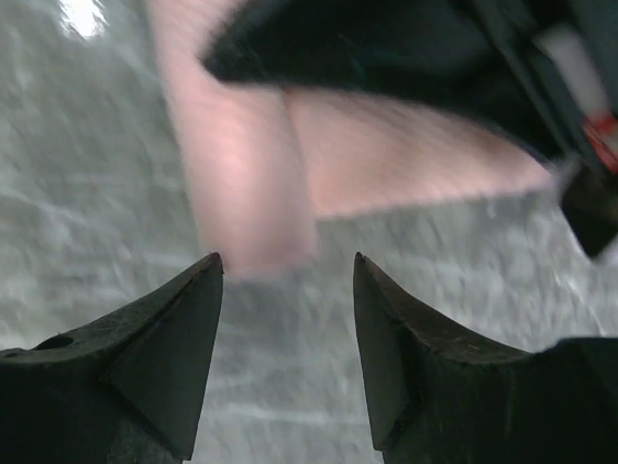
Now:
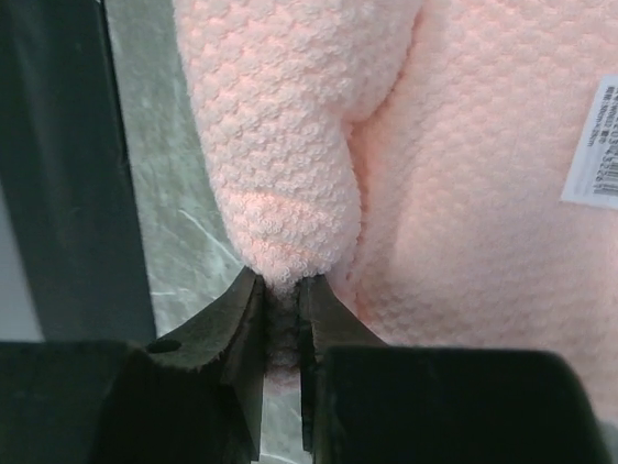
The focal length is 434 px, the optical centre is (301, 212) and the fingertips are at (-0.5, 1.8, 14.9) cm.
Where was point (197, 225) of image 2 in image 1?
[21, 199]
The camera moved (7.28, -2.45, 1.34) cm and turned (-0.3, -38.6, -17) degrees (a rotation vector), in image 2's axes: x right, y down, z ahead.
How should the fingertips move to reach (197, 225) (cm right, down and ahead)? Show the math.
Same point in image 1: (21, 199)
Lens distortion: small
Corrected for the turn = (21, 199) rotated by (0.3, 38.6, 17) degrees = (355, 170)
Shift in x = 355 - 197 = 158 px
Pixels from centre = 355 - 301 = 54 px
Depth = (focal length × move right - pixels from centre × move ahead) / shift = (434 × 7.28 - 54 × 1.34) / 158 = (3159.52 - 72.36) / 158 = 3087.16 / 158 = 19.5 cm
Right of the camera = (x - centre x) × depth / focal length = (197 - 301) × 19.5 / 434 = -4.7 cm
Down from the camera = (y - centre y) × depth / focal length = (225 - 212) × 19.5 / 434 = 0.6 cm
From the fingertips = (right, down, depth) - fingertips = (-4.7, 0.6, 19.5) - (-0.5, 1.8, 14.9) = (-4.2, -1.2, 4.6) cm
Between the fingers? no
